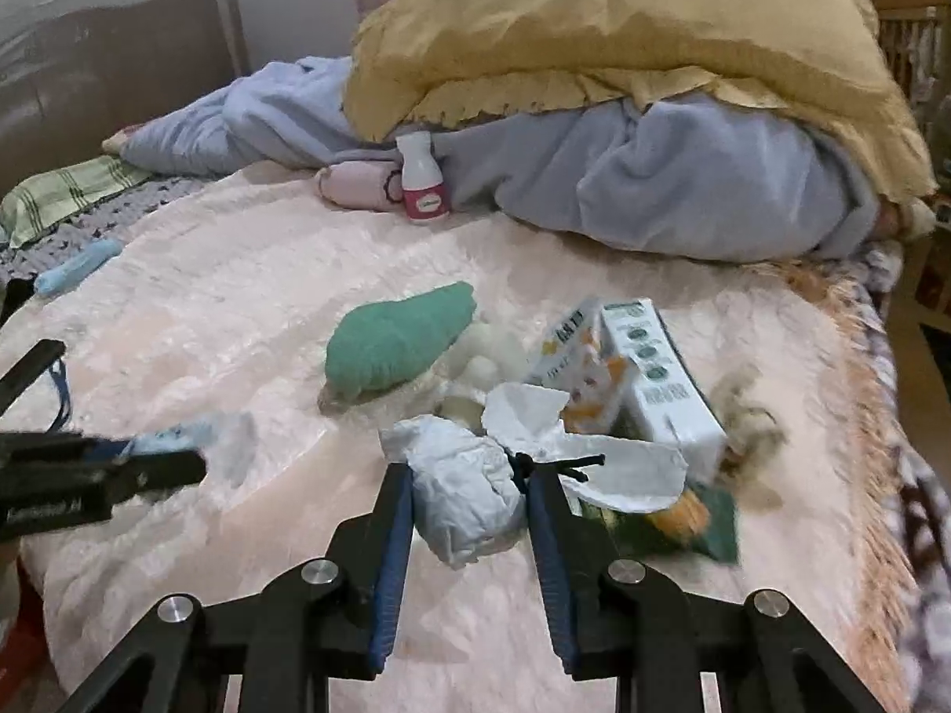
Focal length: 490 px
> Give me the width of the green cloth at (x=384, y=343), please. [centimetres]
Looks like 5.7 centimetres.
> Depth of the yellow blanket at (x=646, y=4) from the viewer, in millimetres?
Roughly 324 millimetres from the viewpoint.
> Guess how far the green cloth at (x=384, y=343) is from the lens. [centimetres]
It's roughly 32.2 centimetres from the lens.
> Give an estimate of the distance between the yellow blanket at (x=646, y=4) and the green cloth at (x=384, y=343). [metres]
That's roughly 0.375 metres.
